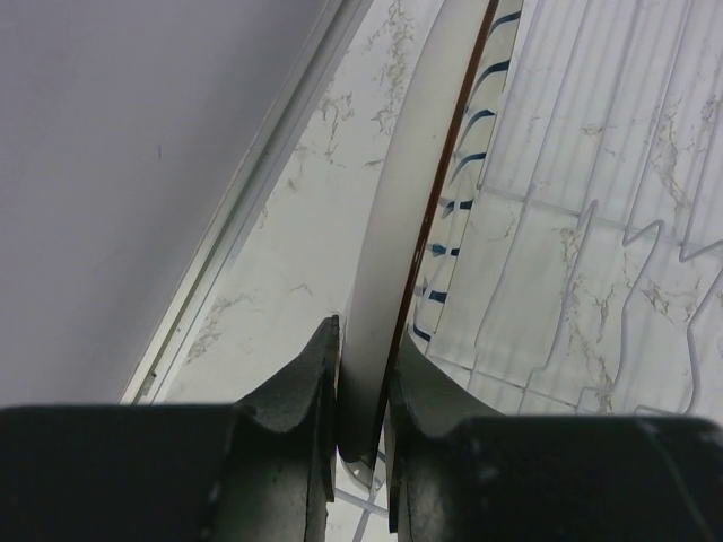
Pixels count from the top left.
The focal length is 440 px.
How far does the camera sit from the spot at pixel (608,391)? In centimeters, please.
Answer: Estimated at 26.9 centimeters.
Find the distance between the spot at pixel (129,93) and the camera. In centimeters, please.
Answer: About 23.2 centimeters.
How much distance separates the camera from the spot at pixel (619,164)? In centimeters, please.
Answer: Close to 28.5 centimeters.
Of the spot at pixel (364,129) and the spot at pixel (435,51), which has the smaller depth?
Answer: That would be the spot at pixel (435,51).
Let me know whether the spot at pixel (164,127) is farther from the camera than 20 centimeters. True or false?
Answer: true
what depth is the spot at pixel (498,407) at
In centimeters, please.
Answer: 27.5 centimeters.
